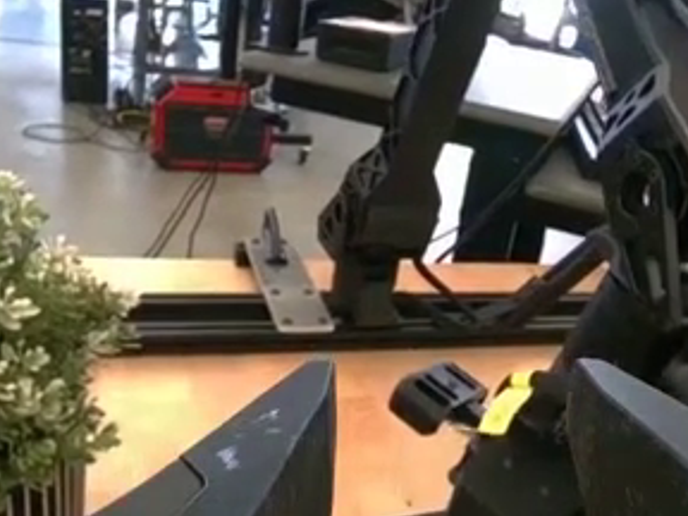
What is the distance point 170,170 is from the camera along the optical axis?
135.86 inches

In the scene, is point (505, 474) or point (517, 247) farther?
point (517, 247)

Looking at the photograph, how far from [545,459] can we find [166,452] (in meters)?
0.281

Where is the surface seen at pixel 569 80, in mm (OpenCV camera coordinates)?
(379, -297, 1278)

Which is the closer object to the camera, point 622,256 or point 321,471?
point 321,471

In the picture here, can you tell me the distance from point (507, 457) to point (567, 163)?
79.4cm

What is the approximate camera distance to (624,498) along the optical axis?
83 millimetres

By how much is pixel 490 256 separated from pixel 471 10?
563 millimetres

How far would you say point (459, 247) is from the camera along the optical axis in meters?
1.019

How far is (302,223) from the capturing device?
10.179ft

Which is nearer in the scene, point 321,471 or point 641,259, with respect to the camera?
point 321,471

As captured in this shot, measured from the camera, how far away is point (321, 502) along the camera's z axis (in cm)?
9.4

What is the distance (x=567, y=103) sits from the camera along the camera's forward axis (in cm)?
109.1

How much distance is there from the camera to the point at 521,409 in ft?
1.201

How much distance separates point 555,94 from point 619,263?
2.881ft

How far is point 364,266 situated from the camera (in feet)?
2.234

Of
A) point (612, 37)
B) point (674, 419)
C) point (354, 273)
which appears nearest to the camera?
point (674, 419)

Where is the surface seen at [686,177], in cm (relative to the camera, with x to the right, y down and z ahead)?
(13.7, -3.2, 30.2)

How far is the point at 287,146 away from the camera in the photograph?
4.004 metres

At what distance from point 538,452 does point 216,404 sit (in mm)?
299

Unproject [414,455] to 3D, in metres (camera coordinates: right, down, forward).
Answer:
(0.053, 0.145, 0.562)

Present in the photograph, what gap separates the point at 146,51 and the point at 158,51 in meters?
0.065

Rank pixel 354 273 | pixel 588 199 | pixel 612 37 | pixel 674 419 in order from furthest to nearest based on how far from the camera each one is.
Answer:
pixel 588 199 → pixel 354 273 → pixel 612 37 → pixel 674 419
